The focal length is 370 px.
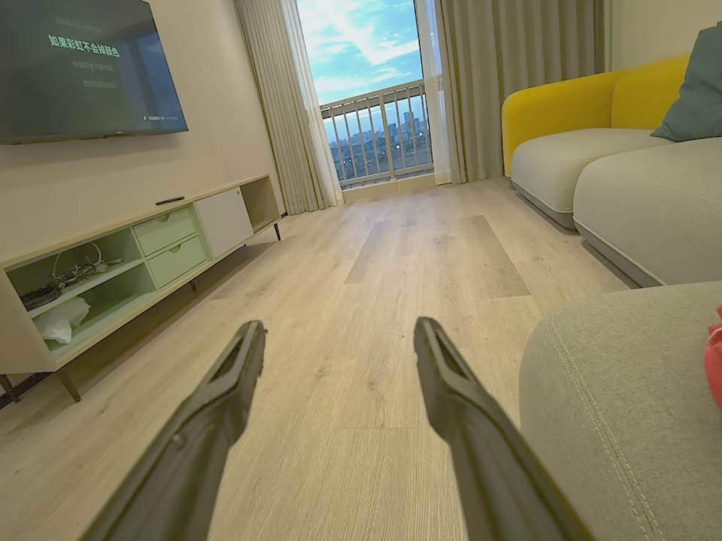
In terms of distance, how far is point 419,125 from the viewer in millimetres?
3763

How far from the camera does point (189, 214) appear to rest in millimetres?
1777

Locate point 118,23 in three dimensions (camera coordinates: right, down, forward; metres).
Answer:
(-1.260, -1.289, 1.826)

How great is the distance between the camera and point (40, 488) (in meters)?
0.83

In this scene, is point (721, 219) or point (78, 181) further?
point (78, 181)

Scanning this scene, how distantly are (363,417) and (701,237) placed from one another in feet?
2.72

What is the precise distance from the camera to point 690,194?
2.897 ft

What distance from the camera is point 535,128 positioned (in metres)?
2.62

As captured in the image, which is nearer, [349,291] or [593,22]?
[349,291]

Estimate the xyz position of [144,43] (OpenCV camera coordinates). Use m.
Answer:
(-1.216, -1.280, 1.992)

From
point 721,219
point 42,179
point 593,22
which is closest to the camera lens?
point 721,219

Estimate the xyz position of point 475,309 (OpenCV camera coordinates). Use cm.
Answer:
(37.5, 12.9, 125.7)

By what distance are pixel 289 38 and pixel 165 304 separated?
9.157 ft

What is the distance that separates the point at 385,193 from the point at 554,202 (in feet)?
7.15

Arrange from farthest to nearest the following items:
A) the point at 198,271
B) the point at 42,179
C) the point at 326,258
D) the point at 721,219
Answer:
the point at 326,258, the point at 198,271, the point at 42,179, the point at 721,219

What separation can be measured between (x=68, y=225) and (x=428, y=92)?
3.18 meters

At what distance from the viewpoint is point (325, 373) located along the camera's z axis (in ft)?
3.52

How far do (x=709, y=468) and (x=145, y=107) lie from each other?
7.931ft

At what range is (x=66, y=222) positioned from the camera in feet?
4.93

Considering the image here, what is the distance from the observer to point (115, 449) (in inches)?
36.19

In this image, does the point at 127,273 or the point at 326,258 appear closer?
the point at 127,273

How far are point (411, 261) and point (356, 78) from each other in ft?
8.79

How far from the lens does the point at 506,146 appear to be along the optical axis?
110.04 inches
